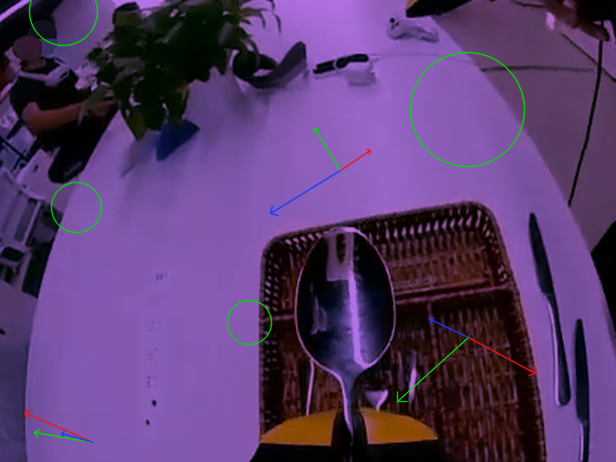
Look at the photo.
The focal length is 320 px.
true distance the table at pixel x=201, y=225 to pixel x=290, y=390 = 30 cm
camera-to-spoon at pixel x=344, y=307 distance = 12 cm
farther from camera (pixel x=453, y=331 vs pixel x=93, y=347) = pixel x=93, y=347
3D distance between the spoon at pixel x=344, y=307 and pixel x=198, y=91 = 60 cm
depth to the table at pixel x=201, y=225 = 49 cm
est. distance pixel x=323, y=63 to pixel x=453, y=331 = 59 cm
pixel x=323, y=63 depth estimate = 62 cm
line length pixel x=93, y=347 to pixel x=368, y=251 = 57 cm
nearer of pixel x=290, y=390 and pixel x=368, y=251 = pixel x=368, y=251
